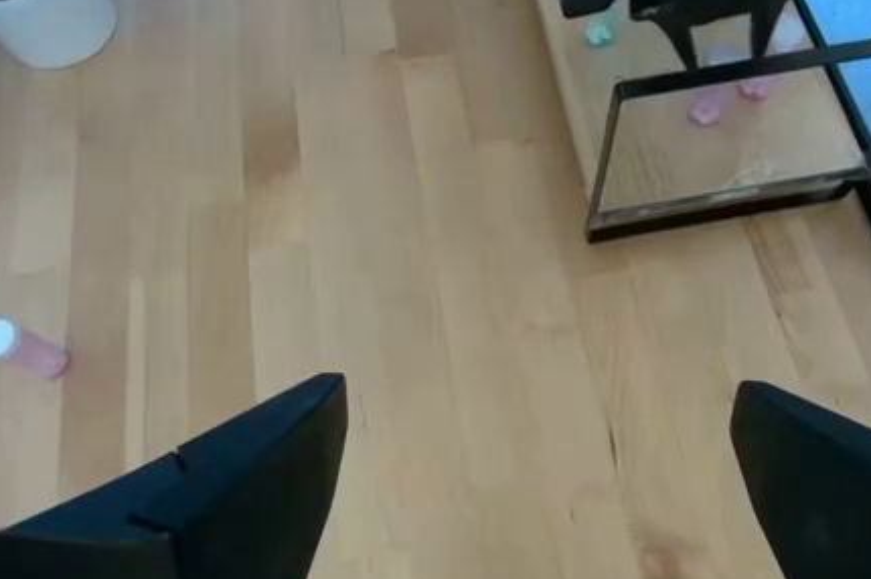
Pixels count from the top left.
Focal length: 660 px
**Question:** How far must the arm move sideways so the gripper is aligned with the pink bottle at (5, 343)? A rough figure will do.
**Answer:** left by 32 cm

**Question:** Is the gripper going to be short of the pink bottle at (5, 343) even after moving 17 cm in the direction it points? (yes/no)
**Answer:** yes

